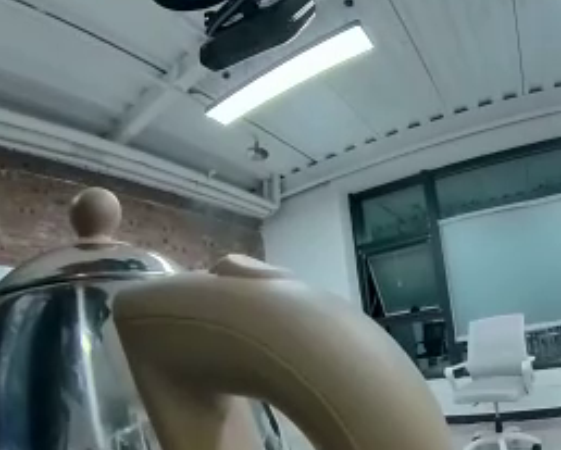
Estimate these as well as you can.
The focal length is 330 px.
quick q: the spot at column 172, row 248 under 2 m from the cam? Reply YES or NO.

NO

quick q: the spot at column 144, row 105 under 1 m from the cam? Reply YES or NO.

NO

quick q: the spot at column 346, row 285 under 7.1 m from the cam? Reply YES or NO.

YES

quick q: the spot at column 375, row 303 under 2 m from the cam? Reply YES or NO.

NO

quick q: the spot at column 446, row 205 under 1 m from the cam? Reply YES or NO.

NO

